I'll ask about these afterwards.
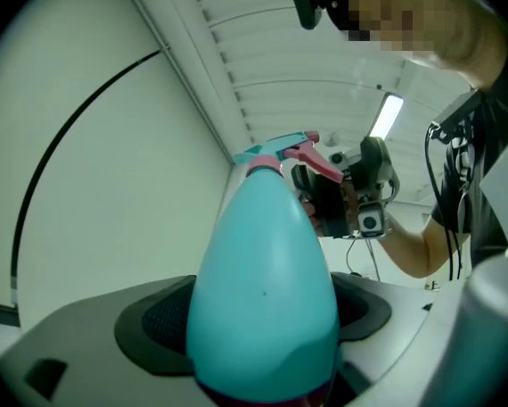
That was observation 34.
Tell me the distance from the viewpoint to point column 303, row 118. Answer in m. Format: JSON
{"answer_m": 1.54}
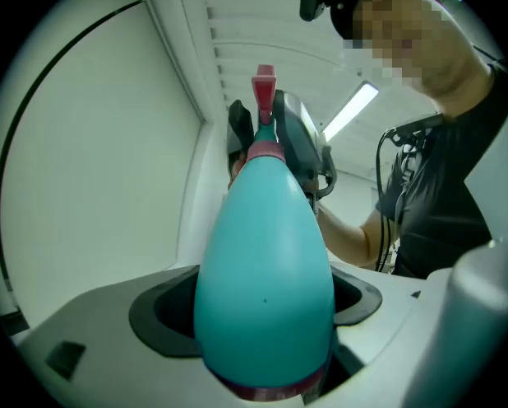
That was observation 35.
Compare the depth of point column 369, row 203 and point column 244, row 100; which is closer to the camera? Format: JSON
{"answer": "point column 244, row 100"}
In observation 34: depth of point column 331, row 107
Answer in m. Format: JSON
{"answer_m": 1.29}
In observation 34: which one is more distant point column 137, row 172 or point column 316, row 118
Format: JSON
{"answer": "point column 316, row 118"}
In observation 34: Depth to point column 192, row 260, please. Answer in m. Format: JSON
{"answer_m": 1.41}
